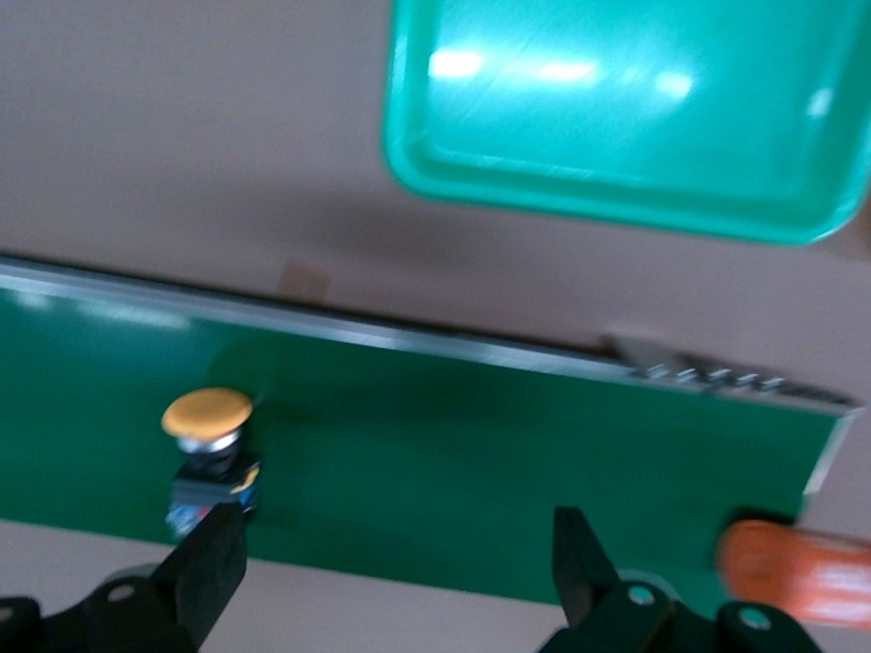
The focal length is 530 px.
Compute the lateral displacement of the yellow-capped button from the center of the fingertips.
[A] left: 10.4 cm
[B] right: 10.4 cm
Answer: A
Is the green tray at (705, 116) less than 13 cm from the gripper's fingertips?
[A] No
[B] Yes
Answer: A
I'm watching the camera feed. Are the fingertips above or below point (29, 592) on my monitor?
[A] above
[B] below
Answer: A
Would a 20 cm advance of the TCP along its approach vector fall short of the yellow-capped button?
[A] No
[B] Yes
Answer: A
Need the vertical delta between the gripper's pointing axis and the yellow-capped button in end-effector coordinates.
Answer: up: 0.5 cm
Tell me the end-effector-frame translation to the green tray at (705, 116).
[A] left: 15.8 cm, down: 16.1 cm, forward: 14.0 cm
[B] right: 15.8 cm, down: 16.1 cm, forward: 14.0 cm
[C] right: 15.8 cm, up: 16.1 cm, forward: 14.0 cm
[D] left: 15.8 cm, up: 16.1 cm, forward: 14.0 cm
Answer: C
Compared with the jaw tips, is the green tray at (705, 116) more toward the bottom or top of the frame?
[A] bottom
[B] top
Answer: B
